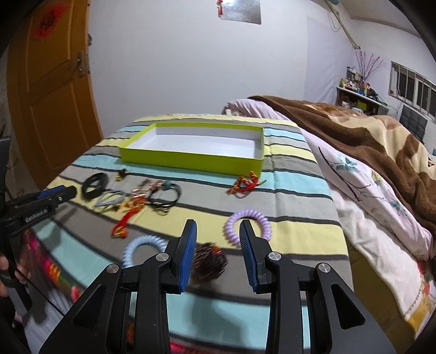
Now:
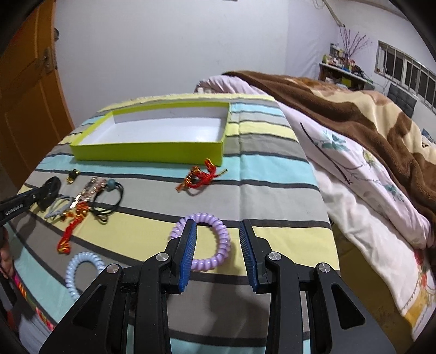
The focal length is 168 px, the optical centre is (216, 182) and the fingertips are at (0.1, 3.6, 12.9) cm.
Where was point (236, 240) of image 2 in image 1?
[275, 230]
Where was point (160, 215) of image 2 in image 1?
[215, 210]
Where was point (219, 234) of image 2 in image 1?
[262, 225]
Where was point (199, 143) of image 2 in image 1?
[241, 159]
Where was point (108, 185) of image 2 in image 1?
[164, 185]
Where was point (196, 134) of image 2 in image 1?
[235, 151]
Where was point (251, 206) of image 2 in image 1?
[284, 207]
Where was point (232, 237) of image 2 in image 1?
[273, 228]
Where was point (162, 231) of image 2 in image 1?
[219, 222]
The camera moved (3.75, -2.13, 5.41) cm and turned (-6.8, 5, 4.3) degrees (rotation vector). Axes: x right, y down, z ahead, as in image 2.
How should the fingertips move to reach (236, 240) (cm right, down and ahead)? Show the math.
In image 1: (275, 230)
Lens distortion: small
Without the rotation = (275, 230) rotated by (6.8, -5, -4.3) degrees = (260, 204)
Disparity in y = 204 - 240 = -36 px
Pixels from centre = 204 - 182 = 22 px
Depth = (focal length * move down - pixels from centre * move ahead) / disparity = (168 * (-2.13) - 22 * 5.41) / (-36) = (-357.84 - 119.02) / (-36) = -476.86 / (-36) = 13.2 cm
Right of the camera: about 1.7 cm
Down from the camera: about 4.8 cm
Offset = (right, down, depth) - fingertips = (1.7, 4.8, 13.2) - (0.1, 3.6, 12.9) = (1.6, 1.2, 0.3) cm
Would the fingertips close on that exact spot? maybe
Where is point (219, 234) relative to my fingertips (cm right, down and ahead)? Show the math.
In image 1: (262, 225)
Lens distortion: small
Without the rotation = (262, 225) rotated by (6.8, -5, -4.3) degrees = (248, 201)
Disparity in y = 201 - 234 = -33 px
Pixels from centre = 201 - 182 = 19 px
Depth = (focal length * move down - pixels from centre * move ahead) / disparity = (168 * (-2.13) - 19 * 5.41) / (-33) = (-357.84 - 102.79) / (-33) = -460.63 / (-33) = 14.0 cm
Right of the camera = (x - centre x) * depth / focal length = (219 - 216) * 14.0 / 168 = 0.2 cm
Down from the camera = (y - centre y) * depth / focal length = (234 - 182) * 14.0 / 168 = 4.3 cm
Offset = (right, down, depth) - fingertips = (0.2, 4.3, 14.0) - (0.1, 3.6, 12.9) = (0.1, 0.7, 1.1) cm
Would the fingertips close on that exact spot? maybe
